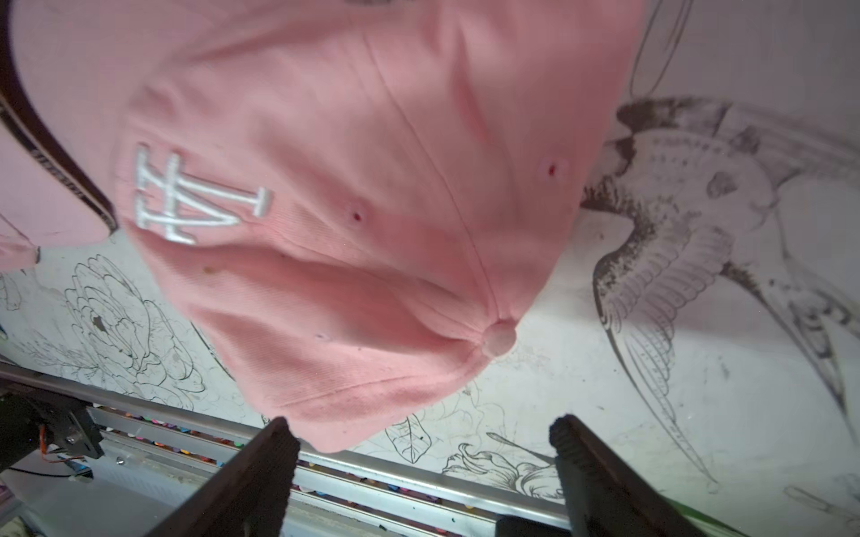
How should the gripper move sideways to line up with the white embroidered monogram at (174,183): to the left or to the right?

Left.

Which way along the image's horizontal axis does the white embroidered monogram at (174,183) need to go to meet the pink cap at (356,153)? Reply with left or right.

Right.

